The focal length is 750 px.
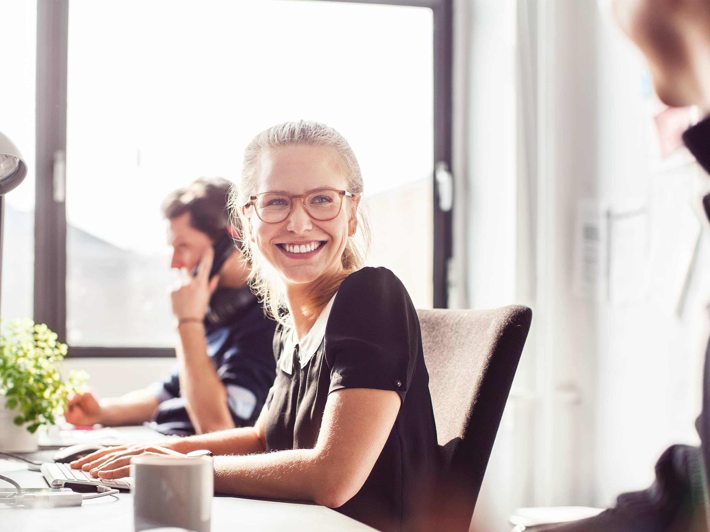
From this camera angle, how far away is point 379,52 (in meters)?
2.82

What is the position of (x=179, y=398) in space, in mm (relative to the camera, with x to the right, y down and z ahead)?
(-480, 363, 2030)

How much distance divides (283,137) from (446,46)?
1.79m

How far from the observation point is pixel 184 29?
8.61ft

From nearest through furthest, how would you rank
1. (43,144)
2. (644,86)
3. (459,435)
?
(459,435)
(644,86)
(43,144)

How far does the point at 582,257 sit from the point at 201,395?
1.21 metres

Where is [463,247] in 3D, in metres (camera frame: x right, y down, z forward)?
(0.39, -0.07, 2.76)

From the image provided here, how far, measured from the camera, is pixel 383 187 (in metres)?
2.71

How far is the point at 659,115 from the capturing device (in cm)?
201

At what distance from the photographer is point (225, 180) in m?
2.06

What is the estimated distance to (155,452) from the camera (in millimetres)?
1035

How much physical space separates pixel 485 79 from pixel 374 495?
1941 mm

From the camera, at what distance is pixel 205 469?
2.17 ft

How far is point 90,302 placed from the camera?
2.54m

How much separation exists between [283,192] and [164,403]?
1.01 meters

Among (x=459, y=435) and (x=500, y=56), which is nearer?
(x=459, y=435)

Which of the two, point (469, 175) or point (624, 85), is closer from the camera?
point (624, 85)

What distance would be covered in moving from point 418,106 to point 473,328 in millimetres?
1806

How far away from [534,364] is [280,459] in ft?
5.04

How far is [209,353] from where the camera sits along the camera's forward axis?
1.96 metres

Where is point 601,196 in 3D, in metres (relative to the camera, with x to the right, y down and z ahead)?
(0.73, -0.21, 2.28)

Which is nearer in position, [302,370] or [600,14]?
[302,370]

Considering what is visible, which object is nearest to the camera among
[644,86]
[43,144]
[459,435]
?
[459,435]
